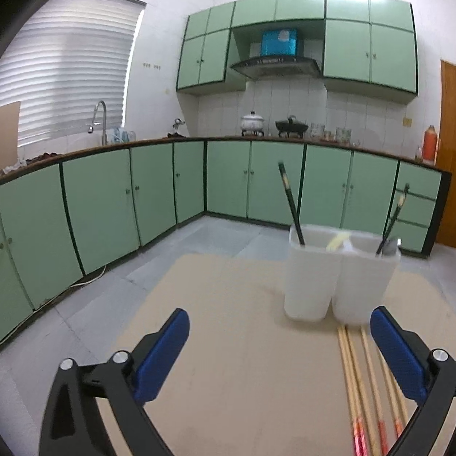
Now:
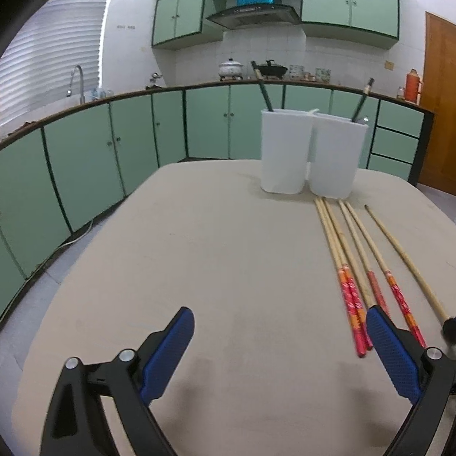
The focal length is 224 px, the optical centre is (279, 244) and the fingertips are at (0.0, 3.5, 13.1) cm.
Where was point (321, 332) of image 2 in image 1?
out of view
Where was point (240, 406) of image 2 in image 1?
out of view
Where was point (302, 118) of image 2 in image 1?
[331, 255]
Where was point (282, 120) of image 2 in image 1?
[311, 257]
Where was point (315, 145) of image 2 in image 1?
[342, 279]
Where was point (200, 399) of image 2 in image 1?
out of view
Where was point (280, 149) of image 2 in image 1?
[308, 282]
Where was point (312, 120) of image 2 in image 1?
[341, 257]
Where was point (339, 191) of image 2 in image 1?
[363, 318]
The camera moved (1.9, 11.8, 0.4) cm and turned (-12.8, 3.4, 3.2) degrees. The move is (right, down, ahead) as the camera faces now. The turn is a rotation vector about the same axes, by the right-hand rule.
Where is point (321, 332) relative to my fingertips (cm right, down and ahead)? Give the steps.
In image 1: out of view, so can't triangulate
Depth ~ 16.0 cm
Right of the camera ~ 3.2 cm
Down from the camera ~ 6.8 cm
Offset = (right, down, depth) - fingertips = (3.2, 6.8, 16.0) - (0.0, 3.5, 13.1) = (3.2, 3.3, 2.9) cm
Would the fingertips close on that exact spot? no
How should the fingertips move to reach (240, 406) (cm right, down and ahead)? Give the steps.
In image 1: out of view, so can't triangulate
Depth ~ 11.2 cm
Right of the camera ~ -2.5 cm
Down from the camera ~ 10.2 cm
Offset = (right, down, depth) - fingertips = (-2.5, 10.2, 11.2) - (0.0, 3.5, 13.1) = (-2.5, 6.7, -1.9) cm
Would the fingertips close on that exact spot? no
